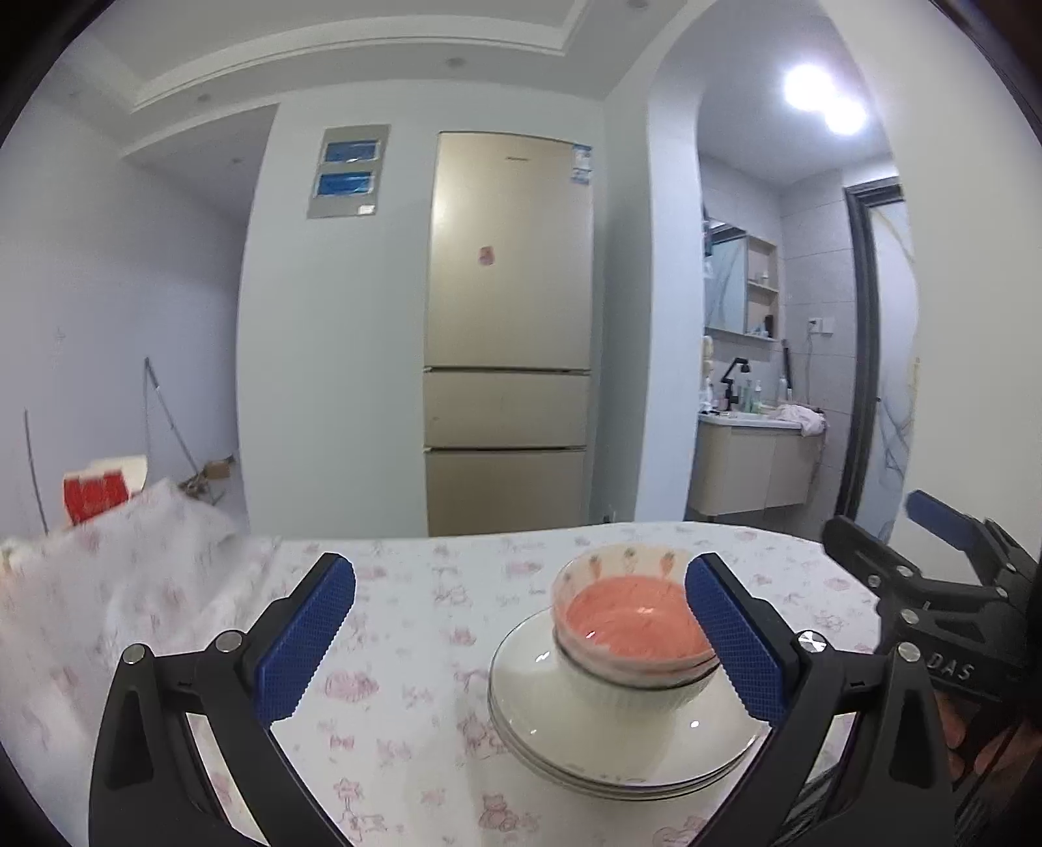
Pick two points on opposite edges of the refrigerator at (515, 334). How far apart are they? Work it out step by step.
Real span ≈ 51.6 cm
Opposite edges: (426, 333), (590, 336)
Span in pixels = sqrt((590 - 426)^2 + (336 - 333)^2) = 164 px
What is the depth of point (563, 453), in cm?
130.0
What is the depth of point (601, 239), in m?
1.709
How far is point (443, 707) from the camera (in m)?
0.258
